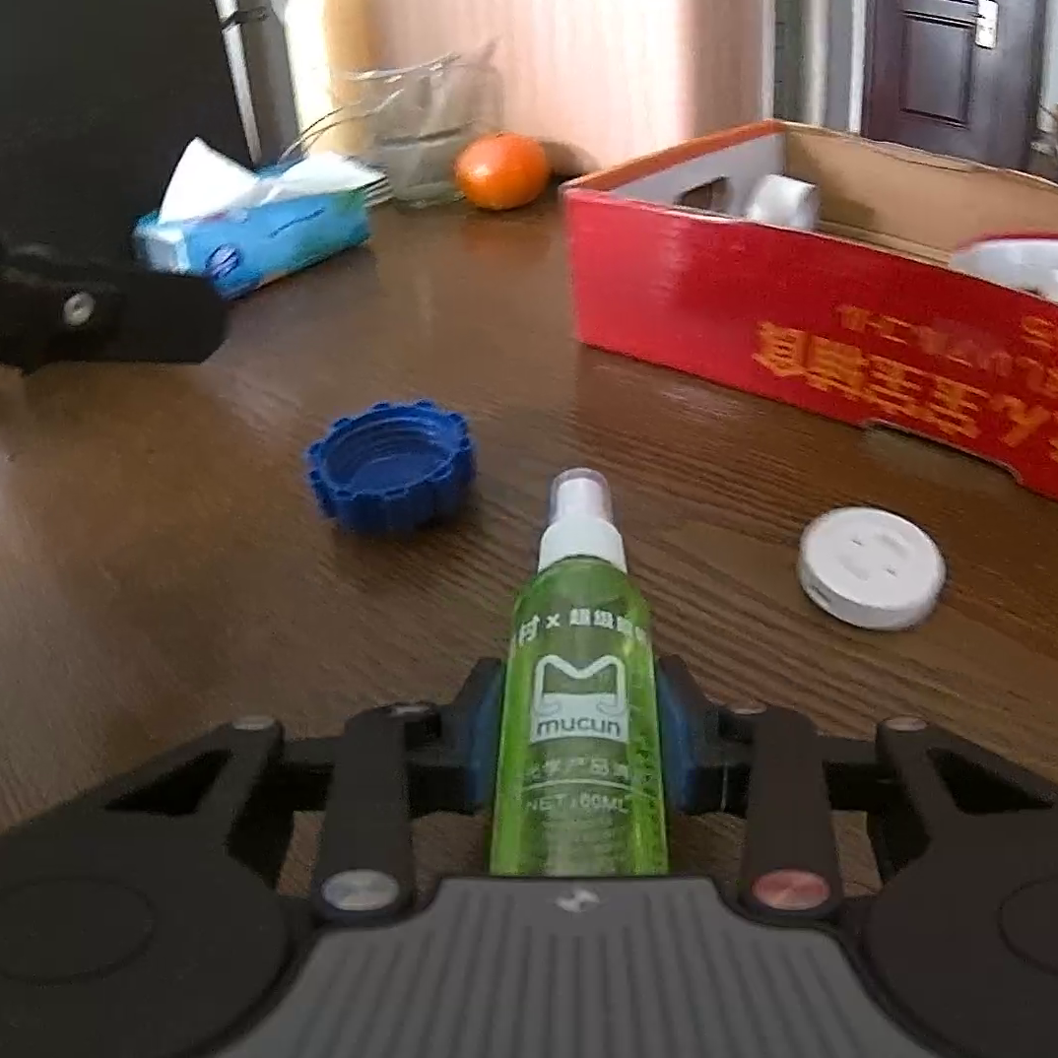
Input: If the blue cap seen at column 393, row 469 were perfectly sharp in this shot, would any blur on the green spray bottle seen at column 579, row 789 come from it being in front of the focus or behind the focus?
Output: In front of the focus
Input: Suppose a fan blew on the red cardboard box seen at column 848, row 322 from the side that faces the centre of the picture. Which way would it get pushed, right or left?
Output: Right
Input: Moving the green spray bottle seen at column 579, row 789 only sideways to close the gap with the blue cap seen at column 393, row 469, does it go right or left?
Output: Left
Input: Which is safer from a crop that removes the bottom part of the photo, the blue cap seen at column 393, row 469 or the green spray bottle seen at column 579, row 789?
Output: The blue cap
